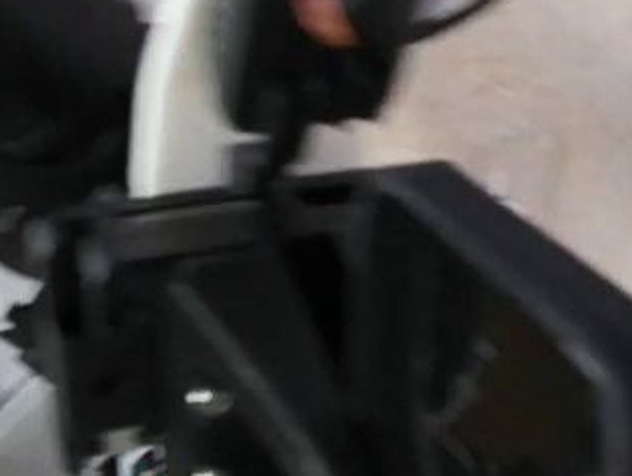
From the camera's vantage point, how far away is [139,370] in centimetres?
21.8

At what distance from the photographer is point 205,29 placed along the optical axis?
0.199 m

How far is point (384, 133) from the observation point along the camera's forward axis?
680 millimetres

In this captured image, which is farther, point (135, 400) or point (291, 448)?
point (135, 400)

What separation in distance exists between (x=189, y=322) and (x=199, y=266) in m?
0.012

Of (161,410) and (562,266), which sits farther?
(161,410)

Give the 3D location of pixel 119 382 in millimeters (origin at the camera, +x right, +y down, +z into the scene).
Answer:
(-43, 31, 220)

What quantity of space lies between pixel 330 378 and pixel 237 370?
0.65 inches

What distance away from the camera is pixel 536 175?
0.540 meters

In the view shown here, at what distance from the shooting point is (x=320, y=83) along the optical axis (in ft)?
0.609

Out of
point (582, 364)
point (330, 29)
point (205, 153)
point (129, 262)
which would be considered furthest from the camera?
point (205, 153)

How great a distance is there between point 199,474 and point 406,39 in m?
0.097

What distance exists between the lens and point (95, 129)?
0.264 meters

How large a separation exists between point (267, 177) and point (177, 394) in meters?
0.052

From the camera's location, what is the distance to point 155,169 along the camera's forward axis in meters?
0.221

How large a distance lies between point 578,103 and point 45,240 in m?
0.402

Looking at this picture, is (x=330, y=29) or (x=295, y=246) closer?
(x=330, y=29)

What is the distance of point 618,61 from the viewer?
1.782ft

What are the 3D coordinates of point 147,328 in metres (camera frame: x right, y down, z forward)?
(-0.034, 0.018, 0.203)

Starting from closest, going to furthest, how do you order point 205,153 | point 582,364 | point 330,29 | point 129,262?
point 582,364, point 330,29, point 129,262, point 205,153

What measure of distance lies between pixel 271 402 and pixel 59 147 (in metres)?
0.117

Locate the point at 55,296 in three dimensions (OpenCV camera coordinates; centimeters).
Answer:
(-5.3, 1.2, 20.4)

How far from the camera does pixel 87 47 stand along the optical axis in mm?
252
